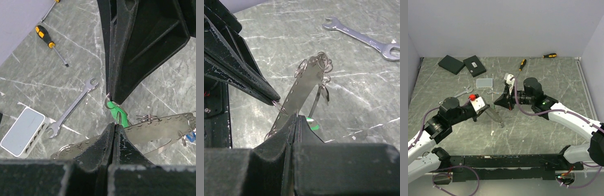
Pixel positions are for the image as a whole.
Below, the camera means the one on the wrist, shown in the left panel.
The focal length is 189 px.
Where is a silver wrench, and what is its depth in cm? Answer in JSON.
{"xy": [70, 109], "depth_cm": 44.0}
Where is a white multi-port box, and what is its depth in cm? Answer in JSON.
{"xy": [22, 131], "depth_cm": 41.7}
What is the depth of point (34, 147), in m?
0.418
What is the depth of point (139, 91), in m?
0.421
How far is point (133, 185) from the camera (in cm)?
3.2
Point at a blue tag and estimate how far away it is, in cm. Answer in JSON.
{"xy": [190, 138], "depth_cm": 34.6}
